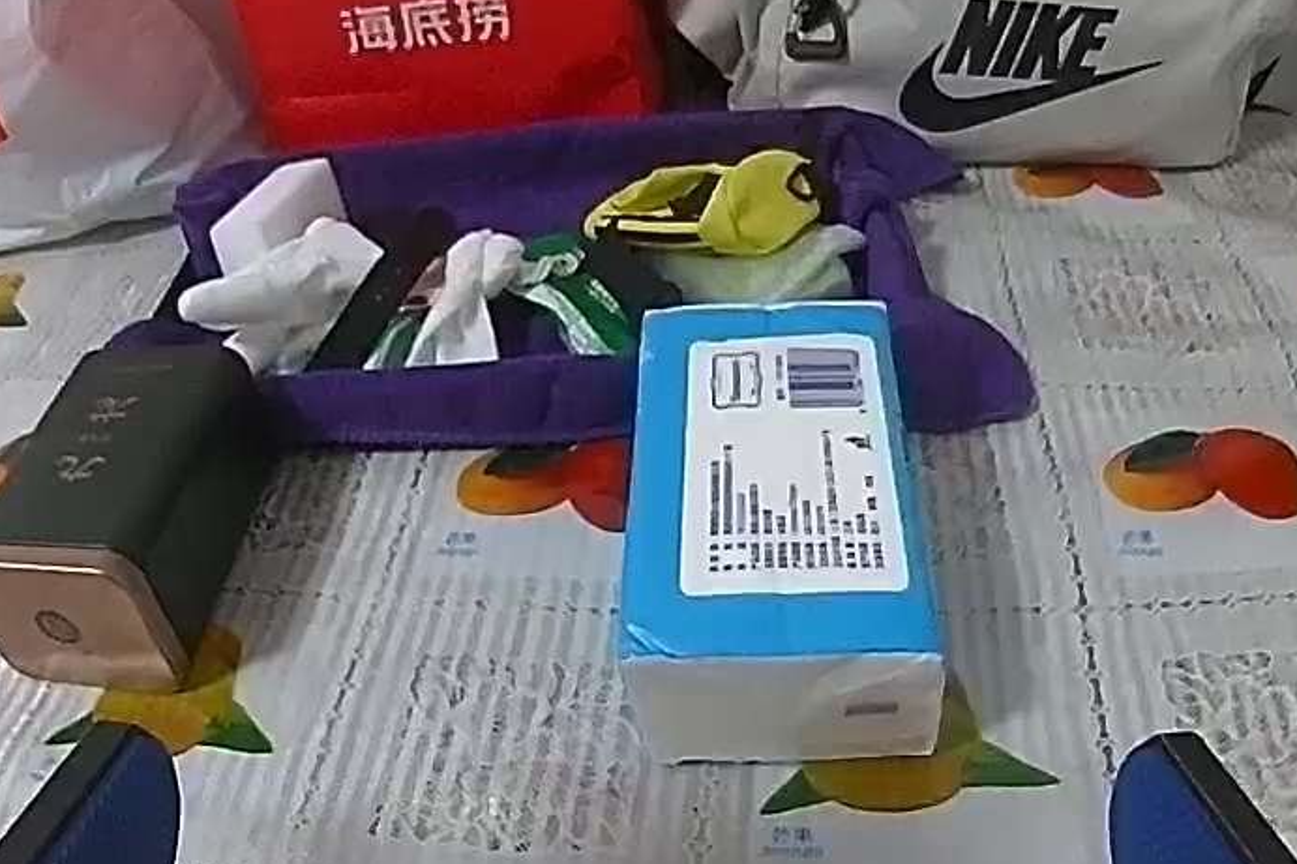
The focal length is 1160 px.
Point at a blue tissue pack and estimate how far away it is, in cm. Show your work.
Pixel: (784, 516)
Endpoints: (622, 540), (925, 526)
Size in the image = sqrt((925 - 622)^2 + (540 - 526)^2) = 303 px
Real size: about 8.9 cm
Distance = focal length * real size / size in the image = 1160 * 8.9 / 303 = 34.1 cm
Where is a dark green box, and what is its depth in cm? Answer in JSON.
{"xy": [109, 497], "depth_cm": 36.2}
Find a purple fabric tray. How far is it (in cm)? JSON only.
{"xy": [971, 390], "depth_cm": 44.5}
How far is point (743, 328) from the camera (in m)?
0.404
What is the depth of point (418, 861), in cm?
31.8
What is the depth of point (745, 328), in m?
0.404
